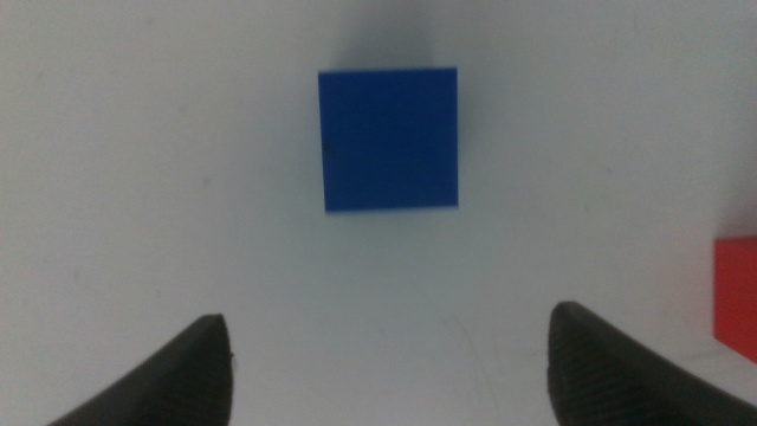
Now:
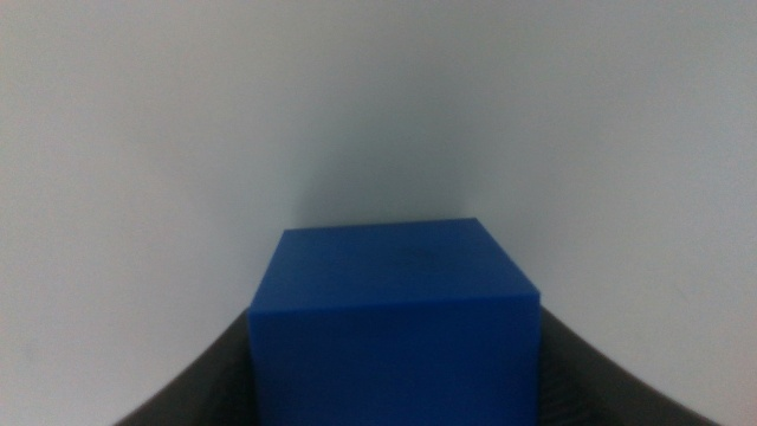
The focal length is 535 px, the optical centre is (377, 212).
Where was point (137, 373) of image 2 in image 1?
[260, 192]
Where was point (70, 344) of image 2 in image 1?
[223, 170]
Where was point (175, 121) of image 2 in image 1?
[295, 37]
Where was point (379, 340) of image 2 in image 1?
[405, 117]
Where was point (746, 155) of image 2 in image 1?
[642, 75]
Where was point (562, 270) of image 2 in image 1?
[523, 145]
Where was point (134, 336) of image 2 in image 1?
[260, 168]
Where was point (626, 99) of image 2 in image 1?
[560, 36]
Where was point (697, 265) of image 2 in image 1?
[614, 148]
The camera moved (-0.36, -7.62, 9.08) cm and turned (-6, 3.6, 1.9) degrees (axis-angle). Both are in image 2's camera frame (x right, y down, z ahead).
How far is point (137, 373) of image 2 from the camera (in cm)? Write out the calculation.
Same point in image 1: (260, 192)
Lens distortion: small
Without the rotation = (260, 192) rotated by (6, -3.6, -1.9) degrees = (221, 139)
Parallax in y = 139 - 373 = -234 px
Pixels from centre = 139 - 212 = -73 px
Depth = (focal length * move down - pixels from centre * move ahead) / parallax = (535 * (-7.62) - (-73) * 9.08) / (-234) = (-4076.7 - (-662.84)) / (-234) = -3413.86 / (-234) = 14.6 cm
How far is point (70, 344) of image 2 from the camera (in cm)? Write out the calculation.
Same point in image 1: (223, 170)
Lens distortion: small
Without the rotation = (223, 170) rotated by (6, -3.6, -1.9) degrees = (181, 117)
Parallax in y = 117 - 344 = -227 px
Pixels from centre = 117 - 212 = -95 px
Depth = (focal length * move down - pixels from centre * move ahead) / parallax = (535 * (-7.62) - (-95) * 9.08) / (-227) = (-4076.7 - (-862.6)) / (-227) = -3214.1 / (-227) = 14.2 cm
